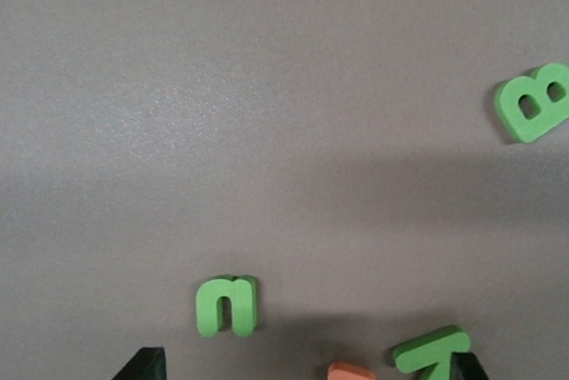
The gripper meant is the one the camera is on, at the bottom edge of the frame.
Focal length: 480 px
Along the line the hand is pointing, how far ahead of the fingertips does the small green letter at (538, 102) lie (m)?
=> approximately 0.032 metres
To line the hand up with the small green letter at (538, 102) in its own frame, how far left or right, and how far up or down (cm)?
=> 8.8 centimetres to the right, 9.5 centimetres up
